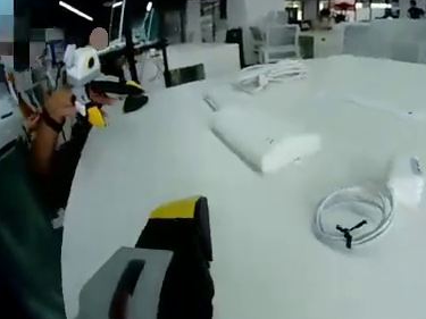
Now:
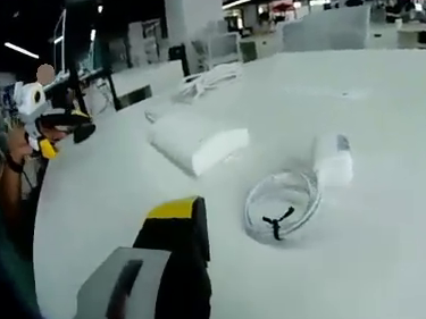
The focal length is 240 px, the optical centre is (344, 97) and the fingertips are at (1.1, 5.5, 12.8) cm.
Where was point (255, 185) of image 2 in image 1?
[328, 194]
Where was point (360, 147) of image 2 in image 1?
out of view
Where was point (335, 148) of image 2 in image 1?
[409, 170]
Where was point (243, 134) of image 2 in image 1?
[315, 141]
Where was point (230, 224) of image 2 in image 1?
[300, 227]
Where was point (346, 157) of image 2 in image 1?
[418, 180]
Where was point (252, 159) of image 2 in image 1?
[322, 166]
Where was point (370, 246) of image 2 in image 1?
out of view
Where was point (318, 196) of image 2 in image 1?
[392, 214]
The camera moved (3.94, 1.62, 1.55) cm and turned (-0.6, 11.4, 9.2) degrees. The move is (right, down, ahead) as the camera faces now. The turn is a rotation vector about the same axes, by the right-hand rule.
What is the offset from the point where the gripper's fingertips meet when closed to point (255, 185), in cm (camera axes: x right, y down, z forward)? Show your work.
Same point in image 1: (328, 194)
Lens distortion: too large to triangulate
Depth by eye ≈ 20.1 cm
Right of the camera ≈ -8.3 cm
Down from the camera ≈ 8.2 cm
Offset = (right, down, depth) − fingertips = (-8.3, 8.2, 20.1) − (1.1, 5.5, 12.8) = (-9.4, 2.7, 7.3) cm
Between the fingers? no
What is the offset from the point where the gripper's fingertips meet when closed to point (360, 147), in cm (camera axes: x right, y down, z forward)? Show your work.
Same point in image 1: out of view, so can't triangulate
Depth by eye ≈ 27.3 cm
Right of the camera = (x − centre x) × depth ÷ focal length = (360 − 344) × 27.3 ÷ 240 = 1.8 cm
Down from the camera = (y − centre y) × depth ÷ focal length = (147 − 97) × 27.3 ÷ 240 = 5.7 cm
Offset = (right, down, depth) − fingertips = (1.8, 5.7, 27.3) − (1.1, 5.5, 12.8) = (0.7, 0.2, 14.5) cm
Between the fingers? no
